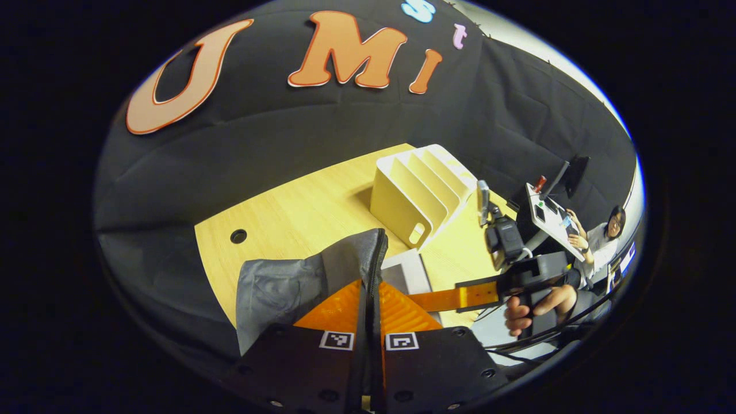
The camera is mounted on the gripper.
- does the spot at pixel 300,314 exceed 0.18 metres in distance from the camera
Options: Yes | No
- Yes
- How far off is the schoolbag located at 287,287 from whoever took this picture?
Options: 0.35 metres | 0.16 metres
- 0.35 metres
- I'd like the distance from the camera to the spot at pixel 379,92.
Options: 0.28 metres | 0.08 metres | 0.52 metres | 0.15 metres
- 0.52 metres
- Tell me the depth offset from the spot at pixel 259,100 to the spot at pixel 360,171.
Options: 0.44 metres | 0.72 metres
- 0.44 metres
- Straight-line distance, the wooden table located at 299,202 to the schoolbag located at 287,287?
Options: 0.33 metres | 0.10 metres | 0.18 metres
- 0.33 metres
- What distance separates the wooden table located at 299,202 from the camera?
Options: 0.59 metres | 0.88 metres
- 0.59 metres
